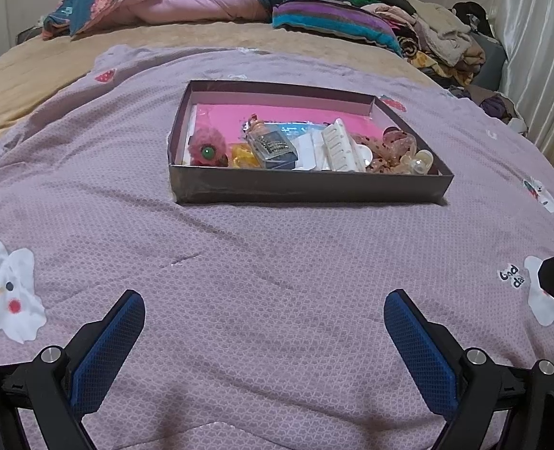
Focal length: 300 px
### What is the distance between the camera and pixel (268, 94) (cm)? Just the number.
41.3

### Give me the depth of pixel (216, 384). Give it in cm. Just the number.
15.0

### what is distance of pixel (209, 389) to the camera
Give it in cm. Just the number.
14.7

### Tell me the distance between pixel (268, 94) and pixel (216, 384). Give it in cm. Just the number.
39.1

### What's the camera depth reading for pixel (409, 431) (cm)? Just the number.
14.6

### Guess how far pixel (397, 57) is from the lens. Give it in cm. Just the number.
103.2

### Pixel (98, 17) is how far from the camera (cm)? Just the number.
83.0

### What depth does the camera see pixel (300, 409) at (cm)? Just the number.
14.6

